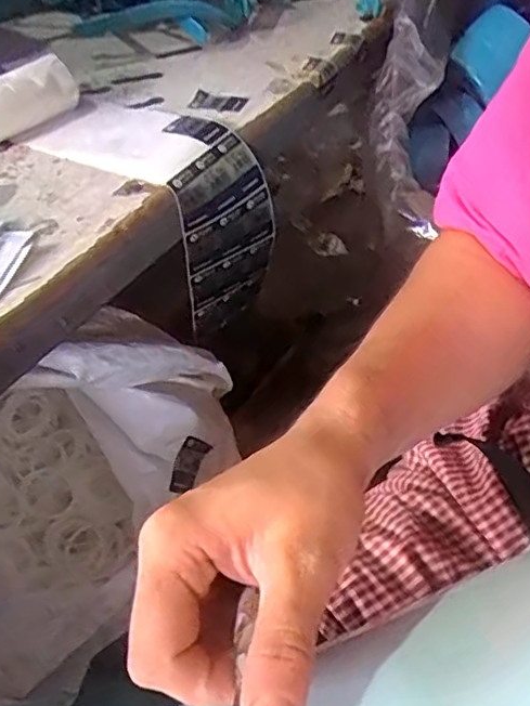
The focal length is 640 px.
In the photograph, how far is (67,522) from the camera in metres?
0.694

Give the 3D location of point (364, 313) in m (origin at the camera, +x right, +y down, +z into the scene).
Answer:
(0.219, -0.085, 1.408)

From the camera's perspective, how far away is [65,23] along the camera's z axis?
2.426ft

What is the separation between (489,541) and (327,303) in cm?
109.3

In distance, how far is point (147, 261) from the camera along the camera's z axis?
21.41 inches

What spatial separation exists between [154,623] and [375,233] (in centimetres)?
147.3

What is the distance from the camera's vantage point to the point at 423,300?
0.349m

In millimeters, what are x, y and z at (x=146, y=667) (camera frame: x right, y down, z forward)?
(-37, 100, 194)

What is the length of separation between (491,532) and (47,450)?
22.41 inches

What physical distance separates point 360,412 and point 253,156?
0.416m

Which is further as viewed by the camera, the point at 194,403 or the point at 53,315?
the point at 194,403

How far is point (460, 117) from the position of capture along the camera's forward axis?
0.836m

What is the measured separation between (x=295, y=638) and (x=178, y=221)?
0.429 metres

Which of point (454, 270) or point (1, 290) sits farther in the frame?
point (1, 290)

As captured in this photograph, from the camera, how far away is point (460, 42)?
0.825 metres

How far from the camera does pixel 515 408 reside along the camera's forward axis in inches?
16.03

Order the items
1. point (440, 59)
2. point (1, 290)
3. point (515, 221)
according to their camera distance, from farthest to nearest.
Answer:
point (440, 59) > point (1, 290) > point (515, 221)

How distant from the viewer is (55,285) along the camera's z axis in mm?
458

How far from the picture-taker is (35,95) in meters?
0.613

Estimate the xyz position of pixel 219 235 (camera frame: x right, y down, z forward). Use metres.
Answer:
(-0.042, -0.109, 0.612)

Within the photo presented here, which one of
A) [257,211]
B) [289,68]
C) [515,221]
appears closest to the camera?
[515,221]

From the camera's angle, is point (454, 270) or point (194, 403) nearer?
point (454, 270)

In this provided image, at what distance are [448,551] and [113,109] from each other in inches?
20.79
